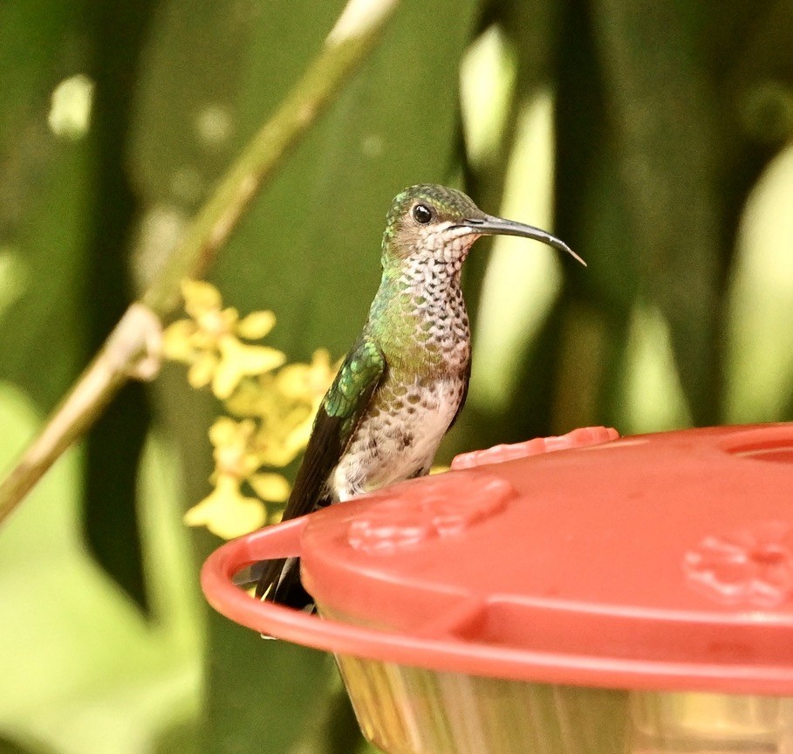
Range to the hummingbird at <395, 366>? ~0.273 m
